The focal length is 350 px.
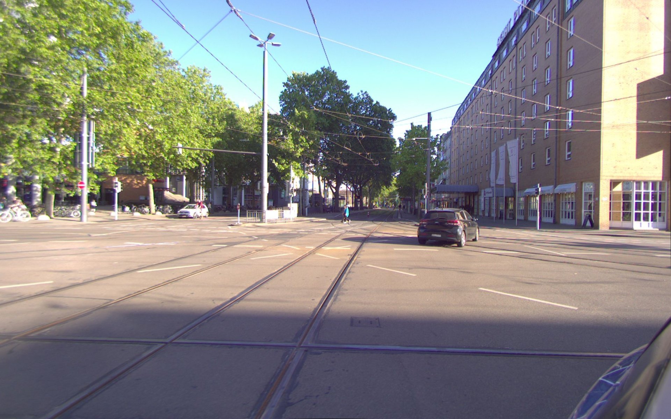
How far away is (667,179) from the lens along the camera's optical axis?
1079 inches

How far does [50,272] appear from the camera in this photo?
667cm

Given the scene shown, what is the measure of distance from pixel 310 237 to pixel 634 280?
1016 cm

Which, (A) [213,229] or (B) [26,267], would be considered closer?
(B) [26,267]

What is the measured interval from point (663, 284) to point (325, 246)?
8296 mm

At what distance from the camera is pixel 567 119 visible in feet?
108

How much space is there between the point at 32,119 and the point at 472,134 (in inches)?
2709

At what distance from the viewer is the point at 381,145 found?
5421 cm

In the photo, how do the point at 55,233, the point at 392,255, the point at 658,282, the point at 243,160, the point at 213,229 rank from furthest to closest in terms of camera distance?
the point at 243,160
the point at 213,229
the point at 55,233
the point at 392,255
the point at 658,282

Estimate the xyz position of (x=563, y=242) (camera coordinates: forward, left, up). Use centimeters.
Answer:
(1422, -954, -146)

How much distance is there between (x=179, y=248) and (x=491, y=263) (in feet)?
29.2

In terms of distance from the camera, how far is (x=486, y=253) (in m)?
10.5

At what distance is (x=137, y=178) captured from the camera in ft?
226

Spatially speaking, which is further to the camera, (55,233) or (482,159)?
(482,159)

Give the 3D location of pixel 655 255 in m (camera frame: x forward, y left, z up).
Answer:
(10.72, -10.03, -1.50)

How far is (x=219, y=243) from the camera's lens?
39.2ft

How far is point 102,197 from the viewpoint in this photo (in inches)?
2569

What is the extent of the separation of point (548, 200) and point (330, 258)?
3603 cm

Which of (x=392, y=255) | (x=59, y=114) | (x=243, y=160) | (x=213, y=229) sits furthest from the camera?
(x=243, y=160)

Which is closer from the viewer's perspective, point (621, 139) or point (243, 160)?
point (621, 139)

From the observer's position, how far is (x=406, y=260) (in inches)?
355

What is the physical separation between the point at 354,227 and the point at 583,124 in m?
23.8

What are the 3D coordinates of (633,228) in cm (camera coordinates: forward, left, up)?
(2616, -2281, -167)
